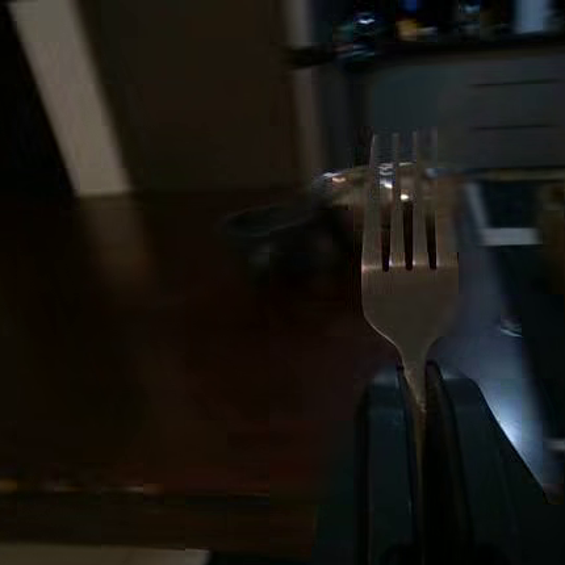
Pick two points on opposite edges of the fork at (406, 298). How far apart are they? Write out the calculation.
True size ~ 2.1 cm
Opposite edges: (363, 298), (456, 298)
Size in pixels = 456 - 363 = 93 px
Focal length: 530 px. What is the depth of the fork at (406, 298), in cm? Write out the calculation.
Distance from the camera = focal length * true size / size in pixels = 530 * 2.1 / 93 = 12.0 cm
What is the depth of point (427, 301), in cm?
12.1
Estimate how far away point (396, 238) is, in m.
0.13
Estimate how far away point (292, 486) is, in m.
0.27
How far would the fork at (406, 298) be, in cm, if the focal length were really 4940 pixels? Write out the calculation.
Distance from the camera = focal length * true size / size in pixels = 4940 * 2.1 / 93 = 111.5 cm
